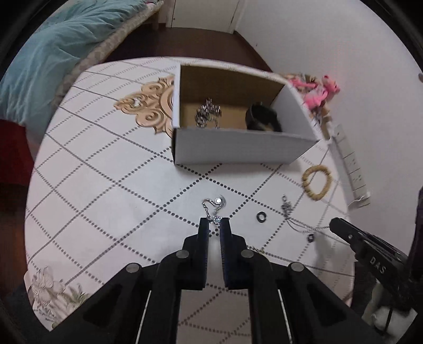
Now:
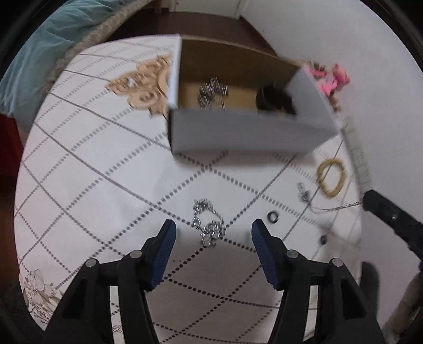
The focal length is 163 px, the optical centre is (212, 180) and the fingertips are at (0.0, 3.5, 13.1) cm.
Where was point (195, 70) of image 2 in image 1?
[193, 93]
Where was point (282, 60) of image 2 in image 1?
[269, 79]
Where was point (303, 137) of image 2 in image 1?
[286, 150]
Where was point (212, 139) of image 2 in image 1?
[208, 152]
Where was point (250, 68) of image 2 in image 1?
[239, 89]
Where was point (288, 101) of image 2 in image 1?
[273, 118]
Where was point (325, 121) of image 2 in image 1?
[307, 135]
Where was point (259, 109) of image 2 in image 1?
[248, 127]
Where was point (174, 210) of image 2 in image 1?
[177, 211]
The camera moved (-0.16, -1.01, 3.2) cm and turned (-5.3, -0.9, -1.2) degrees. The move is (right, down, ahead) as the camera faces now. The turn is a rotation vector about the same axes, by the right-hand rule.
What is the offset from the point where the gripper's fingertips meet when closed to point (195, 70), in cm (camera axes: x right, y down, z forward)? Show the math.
Same point in image 1: (193, 93)
Lens distortion: too large to triangulate
Estimated depth: about 17.7 cm
Right of the camera: about -2.3 cm
Down from the camera: about -14.3 cm
From the fingertips = (right, down, depth) - fingertips = (-2.3, -14.3, 17.7) - (0.0, 3.5, 13.1) = (-2.3, -17.8, 4.6) cm
Between the fingers? no
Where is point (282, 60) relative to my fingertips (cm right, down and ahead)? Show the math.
Same point in image 1: (269, 79)
Lens distortion: too large to triangulate
Estimated depth: about 16.1 cm
Right of the camera: about 9.5 cm
Down from the camera: about -16.3 cm
From the fingertips = (right, down, depth) - fingertips = (9.5, -16.3, 16.1) - (0.0, 3.5, 13.1) = (9.5, -19.8, 3.0) cm
Between the fingers? no
